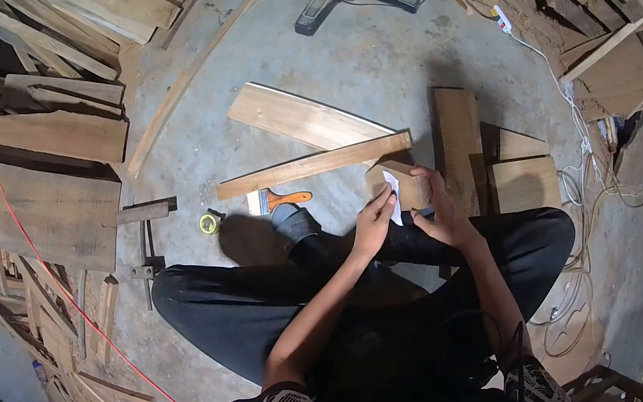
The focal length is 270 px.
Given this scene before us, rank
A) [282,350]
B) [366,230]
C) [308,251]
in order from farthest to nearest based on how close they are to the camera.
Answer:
[308,251] → [366,230] → [282,350]

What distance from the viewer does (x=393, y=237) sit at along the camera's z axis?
608mm

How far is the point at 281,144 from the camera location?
0.767m

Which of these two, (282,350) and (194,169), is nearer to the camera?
(282,350)

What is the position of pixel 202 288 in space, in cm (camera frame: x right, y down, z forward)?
(-21.8, 15.7, 43.0)

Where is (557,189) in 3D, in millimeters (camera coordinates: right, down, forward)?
(756, -34, 606)

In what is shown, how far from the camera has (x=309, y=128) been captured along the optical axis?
734 millimetres

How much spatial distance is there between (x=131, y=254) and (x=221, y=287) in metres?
0.633

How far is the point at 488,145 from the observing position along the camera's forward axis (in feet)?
2.275

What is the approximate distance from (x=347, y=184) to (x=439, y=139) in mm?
310

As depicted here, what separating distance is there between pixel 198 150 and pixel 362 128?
1.689ft

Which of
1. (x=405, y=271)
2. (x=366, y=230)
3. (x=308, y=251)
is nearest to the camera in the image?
(x=366, y=230)

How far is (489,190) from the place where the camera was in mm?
679

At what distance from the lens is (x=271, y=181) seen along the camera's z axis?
0.724m

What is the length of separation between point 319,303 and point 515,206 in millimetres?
628

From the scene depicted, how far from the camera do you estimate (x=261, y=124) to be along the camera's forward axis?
0.743 metres

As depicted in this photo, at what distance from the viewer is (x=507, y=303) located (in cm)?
32.6

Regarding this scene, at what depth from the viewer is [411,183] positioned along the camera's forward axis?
0.447 metres

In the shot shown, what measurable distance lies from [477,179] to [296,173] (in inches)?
20.82

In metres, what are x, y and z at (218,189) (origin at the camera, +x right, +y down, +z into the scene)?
(-0.306, -0.033, 0.754)

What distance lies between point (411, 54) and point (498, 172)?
0.479m

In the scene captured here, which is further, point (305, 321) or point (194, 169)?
point (194, 169)

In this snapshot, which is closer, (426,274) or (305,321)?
(305,321)
